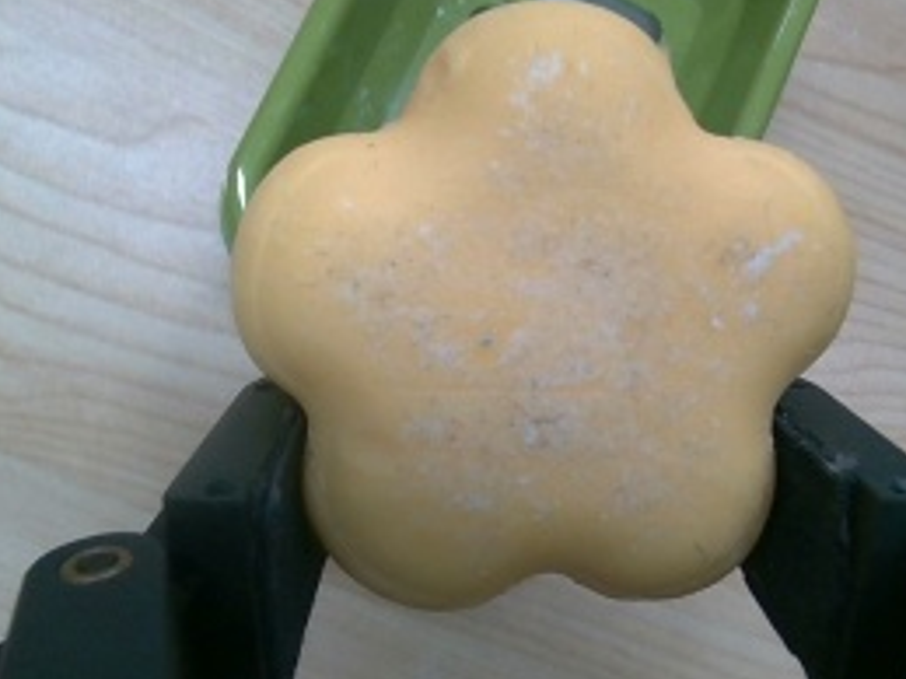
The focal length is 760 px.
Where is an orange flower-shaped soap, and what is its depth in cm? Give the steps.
Position in the image: (547, 271)
Edges: (310, 512), (789, 154)
Size in pixels = √((789 - 310)² + (512 - 154)²) = 598 px
Real size ≈ 6.2 cm
Depth = focal length · real size / size in pixels = 760 · 6.2 / 598 = 7.9 cm
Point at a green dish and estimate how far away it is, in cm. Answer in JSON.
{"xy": [732, 22], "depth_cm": 17.4}
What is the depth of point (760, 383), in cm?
7.8
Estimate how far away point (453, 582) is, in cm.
7.8
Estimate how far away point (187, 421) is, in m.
0.168
